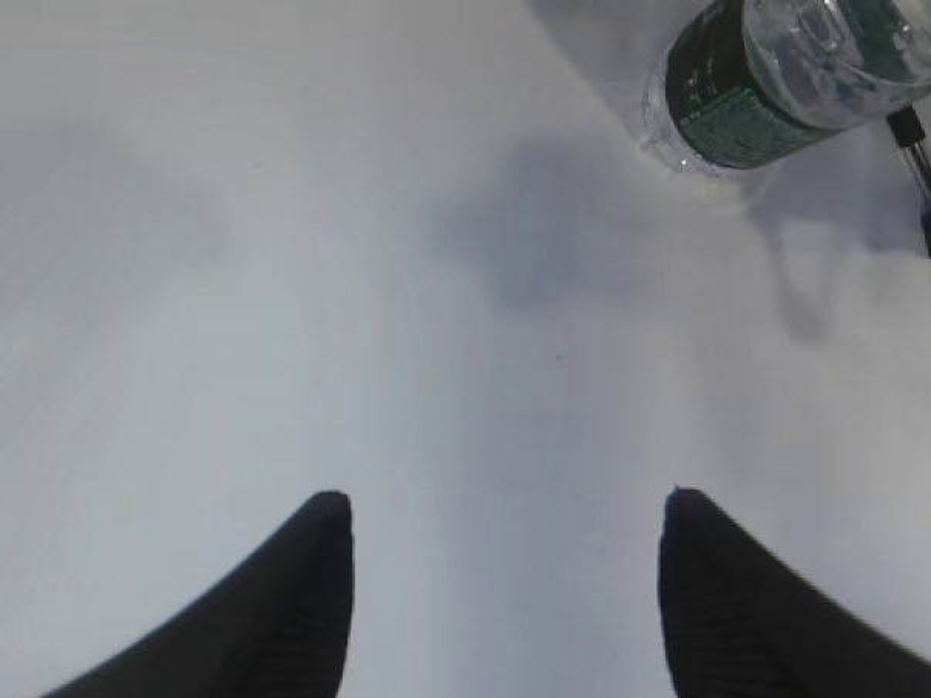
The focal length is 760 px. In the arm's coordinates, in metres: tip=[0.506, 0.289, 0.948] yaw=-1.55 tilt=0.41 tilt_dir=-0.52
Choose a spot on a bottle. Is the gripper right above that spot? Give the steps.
Bottle: pixel (786, 77)
Where the gripper would land: (402, 429)
Gap right in the image ~ 0.105 m
Gap up in the image ~ 0.114 m
Image right, in the arm's axes = (cos(yaw), sin(yaw)) = (cos(-1.55), sin(-1.55)) = (0.021, -1.000)
Image up, in the arm's axes = (-sin(yaw), cos(yaw)) = (1.000, 0.021)
Move = gap right * image right + gap up * image up = 0.105 * (0.021, -1.000) + 0.114 * (1.000, 0.021) = (0.116, -0.103) m
Goal = tip + move = (0.506, 0.289) + (0.116, -0.103) = (0.622, 0.186) m
Distance to move = sqrt(0.116**2 + (-0.103)**2) = 0.155 m
Lined up (within 0.02 m)? 0.155 >= 0.02, so no
